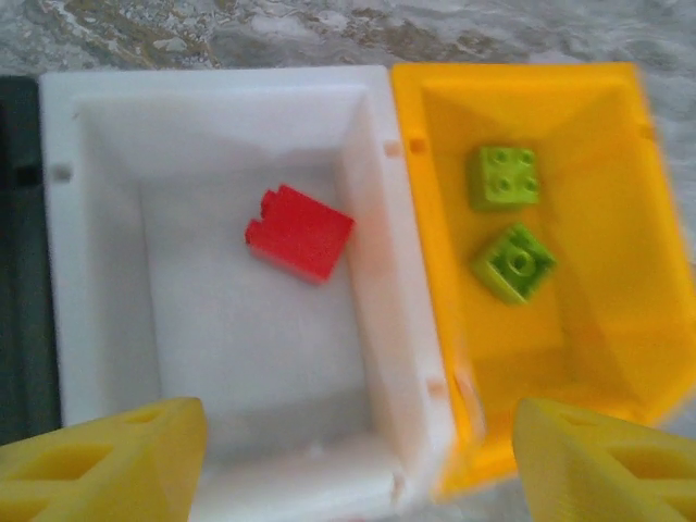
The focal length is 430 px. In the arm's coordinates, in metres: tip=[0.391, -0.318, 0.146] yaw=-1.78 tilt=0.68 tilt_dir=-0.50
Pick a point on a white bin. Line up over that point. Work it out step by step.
White bin: at (208, 82)
Where the gripper would land: (302, 381)
Error right in the picture ≈ -0.043 m
Error up in the picture ≈ 0.108 m
Picture right, in the arm's axes = (cos(yaw), sin(yaw)) = (cos(-1.78), sin(-1.78)) = (-0.208, -0.978)
Picture up, in the arm's axes = (-sin(yaw), cos(yaw)) = (0.978, -0.208)
Move = error right · picture right + error up · picture up = -0.043 · (-0.208, -0.978) + 0.108 · (0.978, -0.208) = (0.115, 0.020) m
Target = tip + move = (0.391, -0.318) + (0.115, 0.020) = (0.506, -0.298) m
Length of the move = √(0.115² + 0.020²) = 0.117 m
Lined up before the move (within 0.02 m)? 0.117 ≥ 0.02, so no
